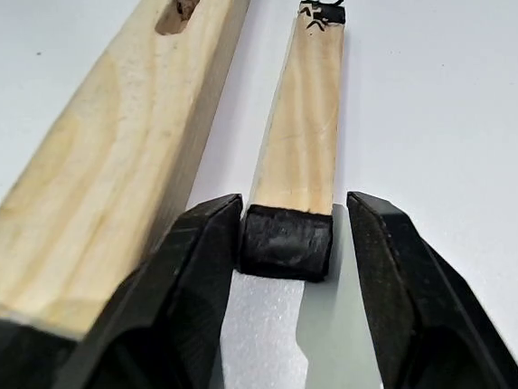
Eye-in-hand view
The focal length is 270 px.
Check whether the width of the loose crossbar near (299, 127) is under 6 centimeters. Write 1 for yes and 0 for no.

1

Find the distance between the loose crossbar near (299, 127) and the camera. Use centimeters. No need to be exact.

11 centimeters

